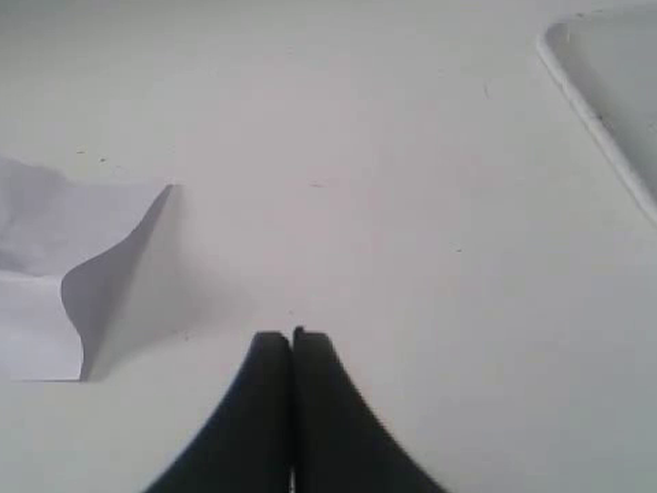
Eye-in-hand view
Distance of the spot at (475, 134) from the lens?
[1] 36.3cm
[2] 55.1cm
1
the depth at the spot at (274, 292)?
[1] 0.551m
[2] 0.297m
2
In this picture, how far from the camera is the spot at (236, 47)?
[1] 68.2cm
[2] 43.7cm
2
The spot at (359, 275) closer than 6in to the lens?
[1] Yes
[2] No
2
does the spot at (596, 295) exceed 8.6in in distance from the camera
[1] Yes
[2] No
1
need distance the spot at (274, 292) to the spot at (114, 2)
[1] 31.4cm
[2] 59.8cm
1
